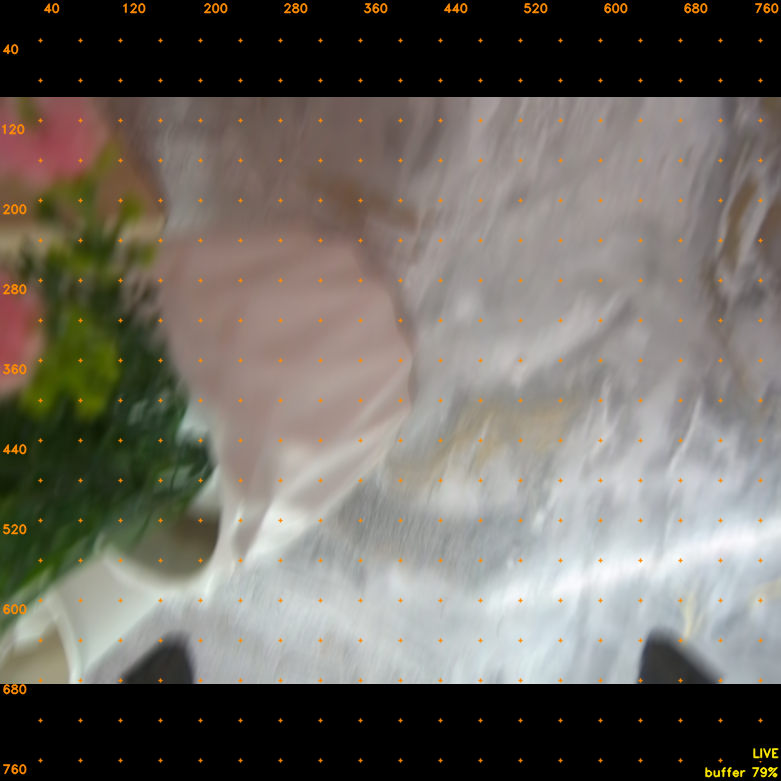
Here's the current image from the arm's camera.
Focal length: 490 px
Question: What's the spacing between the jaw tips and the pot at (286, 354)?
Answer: Roughly 2.7 inches

